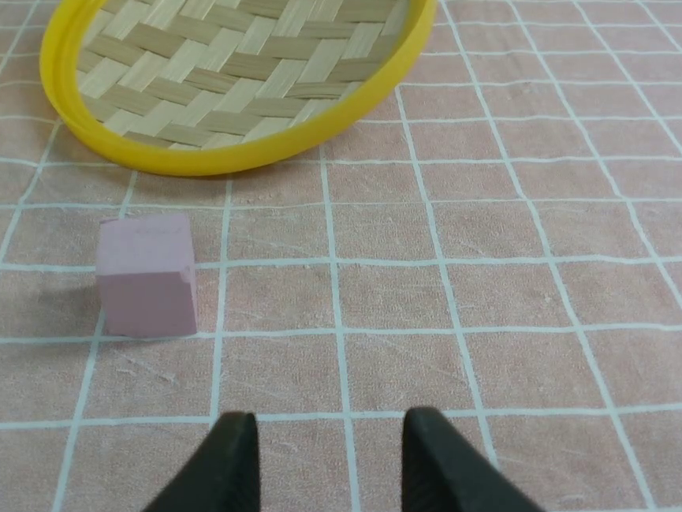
- camera depth of pixel (76, 223): 33 cm.
- depth order pixel (558, 469) vs pixel (239, 28) - farther: Pixel (239, 28).
- pixel (76, 223) distance from pixel (470, 25): 30 cm.
- depth of pixel (341, 123): 34 cm.
- farther item, pixel (470, 25) vs pixel (361, 209): Pixel (470, 25).
